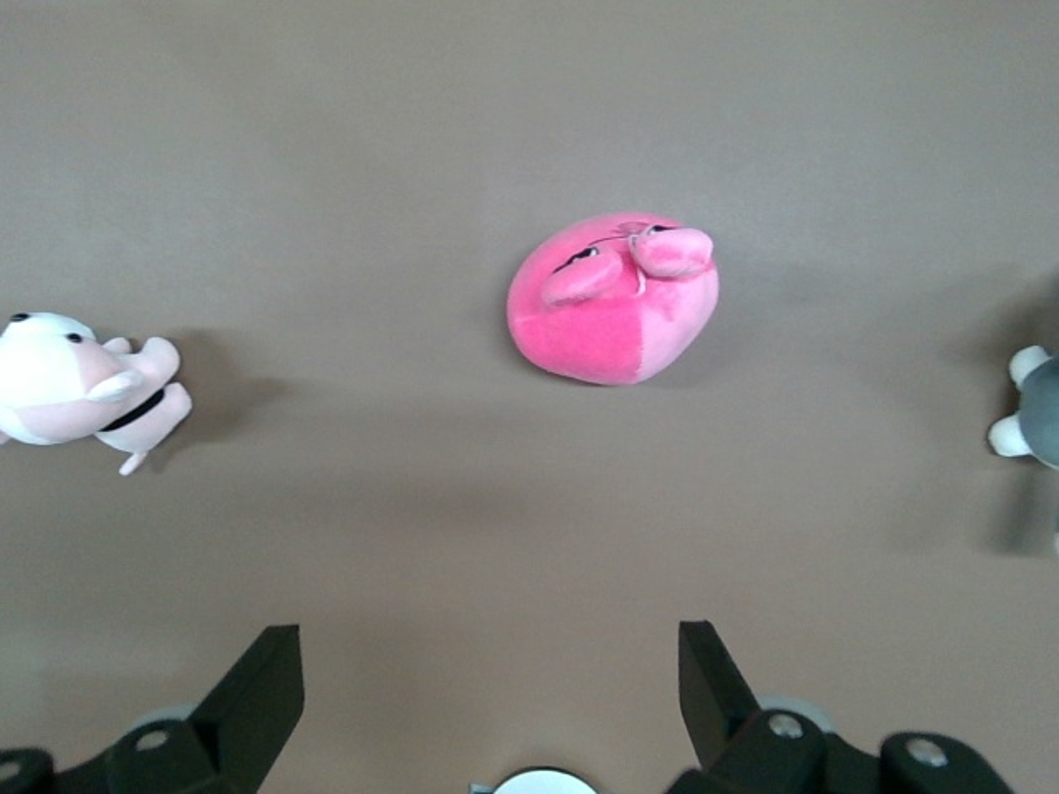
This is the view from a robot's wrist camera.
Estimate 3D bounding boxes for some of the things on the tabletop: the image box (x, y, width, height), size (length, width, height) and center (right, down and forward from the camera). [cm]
pink plush toy: [506, 213, 212, 172]; [15.9, 15.2, 18.2]; [6.8, -8.2, 56.2] cm

